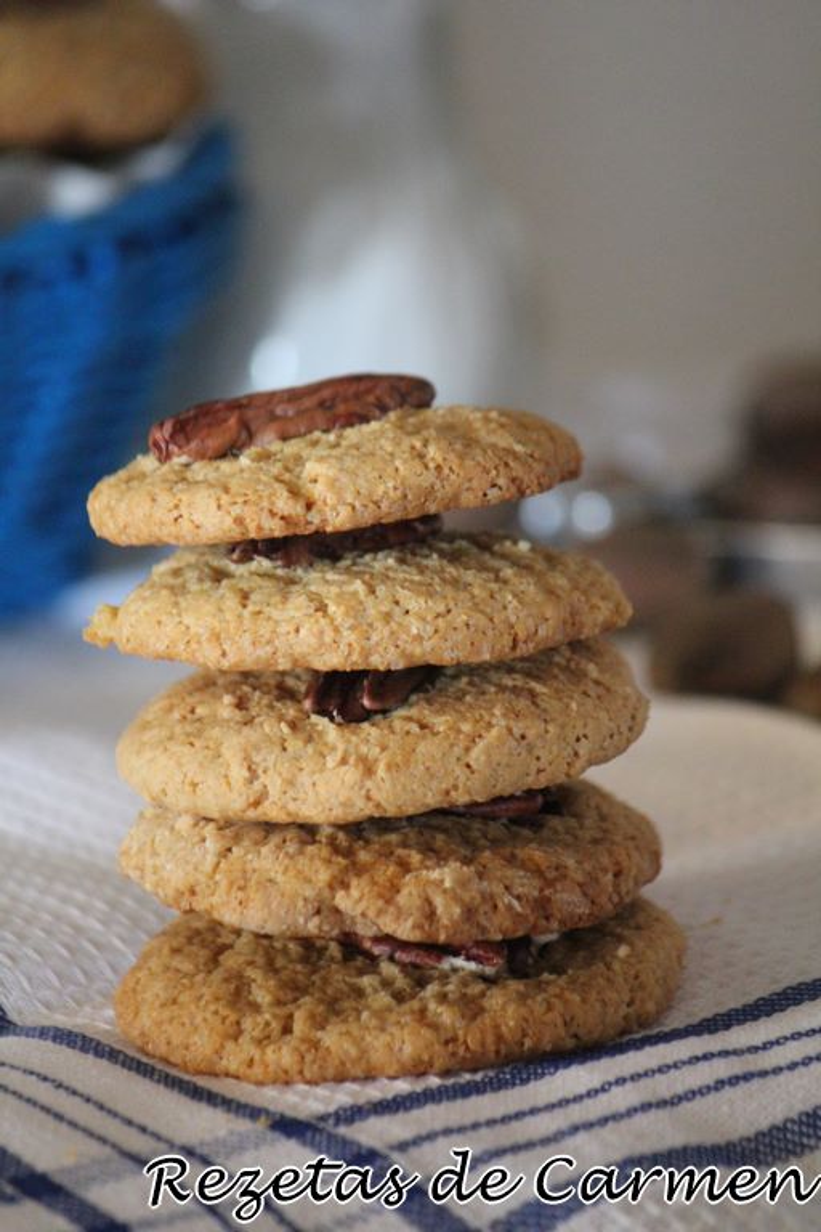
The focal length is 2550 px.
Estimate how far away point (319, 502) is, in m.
0.271
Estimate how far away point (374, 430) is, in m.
0.281
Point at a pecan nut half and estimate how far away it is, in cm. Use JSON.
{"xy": [283, 414], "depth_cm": 28.9}
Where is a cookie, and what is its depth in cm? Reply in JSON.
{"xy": [385, 1000], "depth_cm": 27.7}
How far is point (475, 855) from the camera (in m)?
0.284
